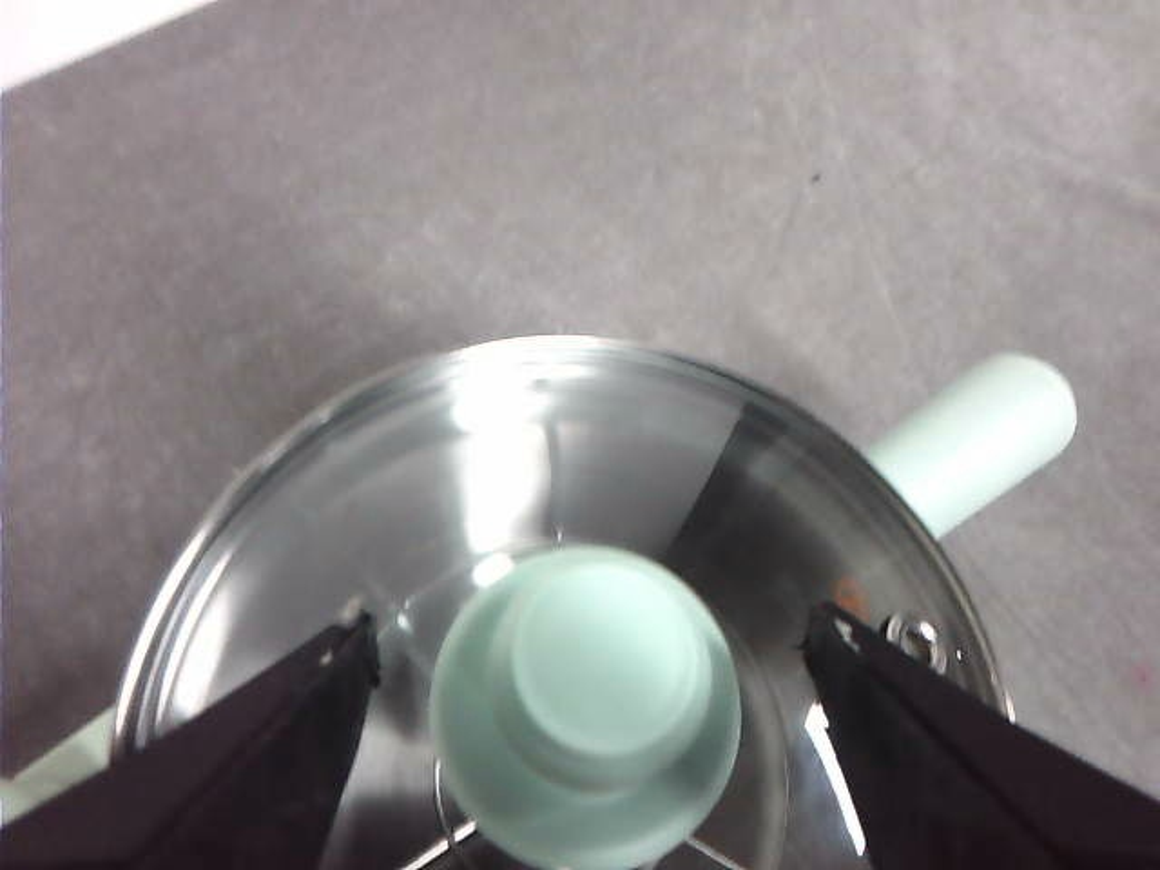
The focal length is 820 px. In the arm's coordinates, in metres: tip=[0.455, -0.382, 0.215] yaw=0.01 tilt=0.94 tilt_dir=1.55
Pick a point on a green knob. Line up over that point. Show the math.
Green knob: at (584, 696)
Going straight down, the gripper lands at: (600, 633)
Error right in the picture ≈ -0.002 m
Error up in the picture ≈ -0.012 m
Picture right, in the arm's axes = (cos(yaw), sin(yaw)) = (cos(0.01), sin(0.01)) = (1.000, 0.010)
Picture up, in the arm's axes = (-sin(yaw), cos(yaw)) = (-0.010, 1.000)
Move = error right * picture right + error up * picture up = -0.002 * (1.000, 0.010) + (-0.012) * (-0.010, 1.000) = (-0.002, -0.012) m
Goal = tip + move = (0.455, -0.382) + (-0.002, -0.012) = (0.453, -0.394) m
Length of the move = sqrt((-0.002)^2 + (-0.012)^2) = 0.012 m
Lined up before moving (within 0.02 m)? 0.012 < 0.02, so yes
